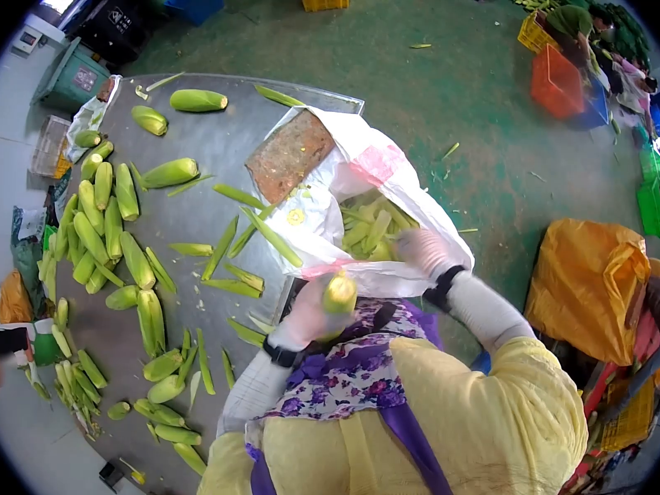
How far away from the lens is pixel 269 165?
533mm

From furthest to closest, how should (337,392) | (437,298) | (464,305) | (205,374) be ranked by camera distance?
(205,374), (437,298), (464,305), (337,392)

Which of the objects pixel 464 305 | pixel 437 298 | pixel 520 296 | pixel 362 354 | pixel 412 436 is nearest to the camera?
pixel 412 436

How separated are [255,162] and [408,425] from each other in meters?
0.558

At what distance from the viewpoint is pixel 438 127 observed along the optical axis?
1258 millimetres

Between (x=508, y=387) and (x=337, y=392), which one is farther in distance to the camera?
(x=337, y=392)

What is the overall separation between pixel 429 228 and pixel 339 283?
294 millimetres

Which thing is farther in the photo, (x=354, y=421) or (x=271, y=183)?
(x=271, y=183)

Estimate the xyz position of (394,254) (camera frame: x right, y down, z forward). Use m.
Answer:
(0.220, 0.025, 0.854)

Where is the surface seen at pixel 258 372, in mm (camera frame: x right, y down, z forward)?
(-118, 207, 373)

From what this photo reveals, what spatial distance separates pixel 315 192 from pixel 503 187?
1271 mm

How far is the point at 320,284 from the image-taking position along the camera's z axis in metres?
0.401

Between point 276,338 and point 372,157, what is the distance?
0.410 metres

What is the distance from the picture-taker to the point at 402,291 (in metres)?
0.634

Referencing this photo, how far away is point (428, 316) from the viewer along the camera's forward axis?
1.851ft

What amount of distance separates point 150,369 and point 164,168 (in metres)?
0.576

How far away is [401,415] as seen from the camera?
19.3 centimetres

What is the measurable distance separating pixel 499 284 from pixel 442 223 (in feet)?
3.406

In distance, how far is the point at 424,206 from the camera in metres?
0.525

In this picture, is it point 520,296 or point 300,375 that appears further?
point 520,296

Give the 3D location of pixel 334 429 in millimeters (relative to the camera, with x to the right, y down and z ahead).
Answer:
(5, 182, 207)

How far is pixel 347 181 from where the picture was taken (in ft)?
2.191

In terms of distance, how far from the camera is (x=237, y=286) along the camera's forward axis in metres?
0.575
